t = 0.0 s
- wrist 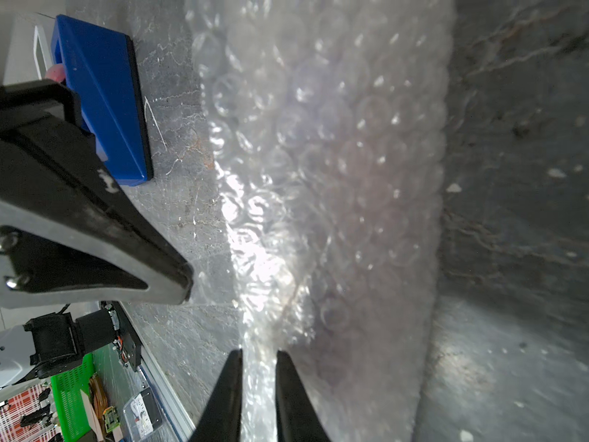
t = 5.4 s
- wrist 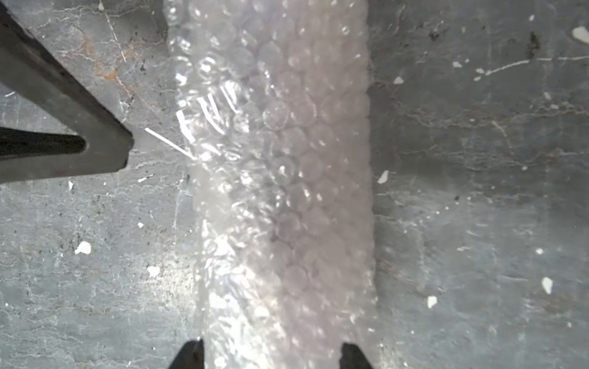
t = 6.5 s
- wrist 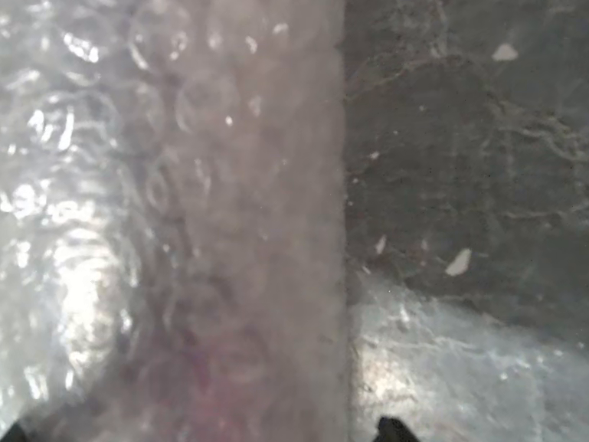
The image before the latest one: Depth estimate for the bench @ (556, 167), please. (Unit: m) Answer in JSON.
{"value_m": 0.169}

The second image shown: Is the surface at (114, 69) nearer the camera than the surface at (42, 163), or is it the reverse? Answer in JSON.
{"value": "surface at (42, 163)"}

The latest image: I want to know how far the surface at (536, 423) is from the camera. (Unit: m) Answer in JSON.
{"value_m": 0.138}

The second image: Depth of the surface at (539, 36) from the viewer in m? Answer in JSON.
{"value_m": 0.163}

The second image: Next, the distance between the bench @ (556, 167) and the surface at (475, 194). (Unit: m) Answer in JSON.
{"value_m": 0.035}

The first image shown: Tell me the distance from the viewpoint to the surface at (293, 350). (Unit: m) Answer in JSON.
{"value_m": 0.095}

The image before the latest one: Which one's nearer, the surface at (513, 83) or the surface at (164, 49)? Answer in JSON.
{"value": "surface at (513, 83)"}

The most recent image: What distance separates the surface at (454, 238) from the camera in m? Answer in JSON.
{"value_m": 0.128}

